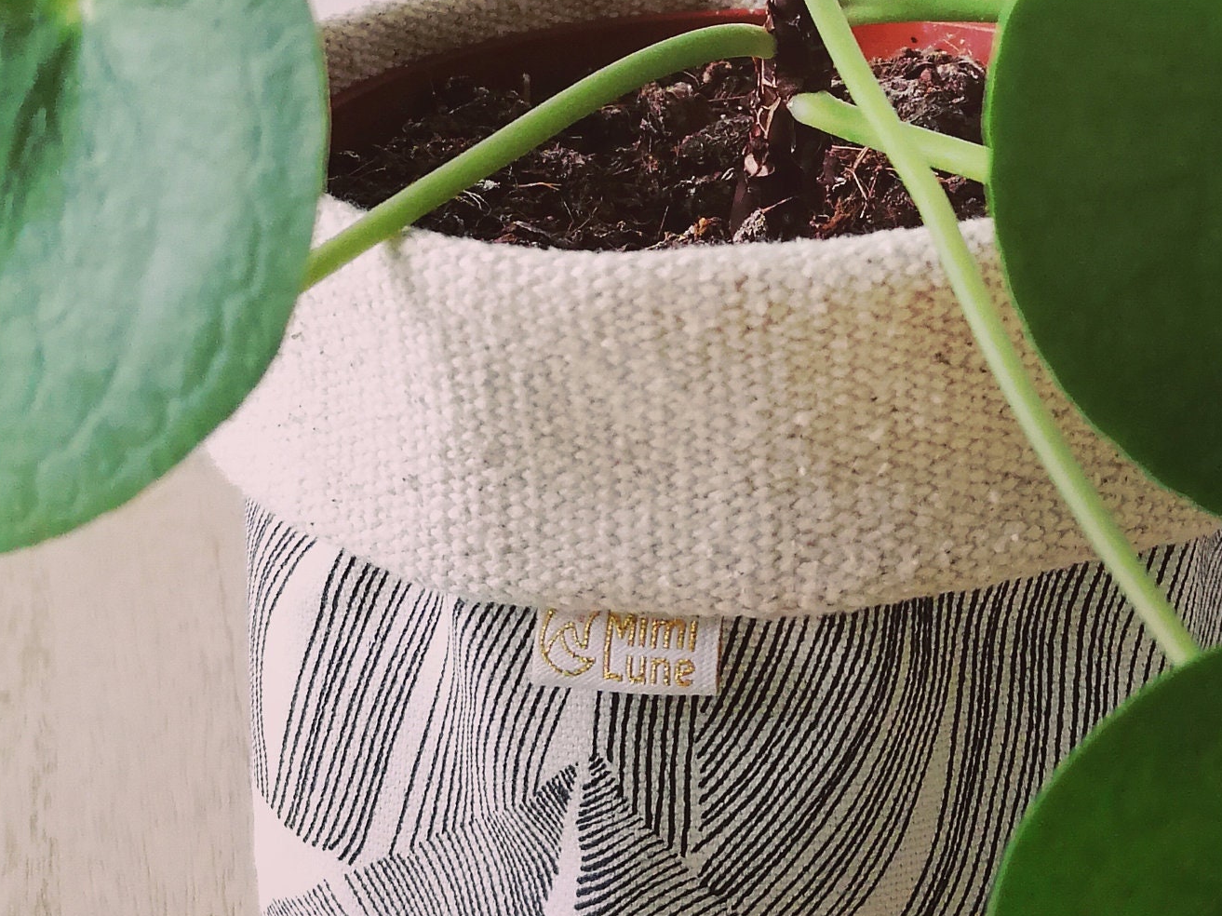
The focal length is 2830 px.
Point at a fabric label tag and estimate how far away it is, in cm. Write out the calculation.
Location: (627, 653)
Edge pixels: (535, 647), (719, 655)
Apparent size = √((719 - 535)² + (655 - 647)²) = 184 px
True size ≈ 2.3 cm
Depth = focal length × true size / apparent size = 2830 × 2.3 / 184 = 35.4 cm
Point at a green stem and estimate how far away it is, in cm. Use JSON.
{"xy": [987, 317], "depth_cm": 31.5}
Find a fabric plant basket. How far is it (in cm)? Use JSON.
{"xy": [664, 697], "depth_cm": 36.0}
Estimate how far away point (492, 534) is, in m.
0.349
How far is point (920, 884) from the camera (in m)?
0.375
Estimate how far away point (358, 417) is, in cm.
35.5
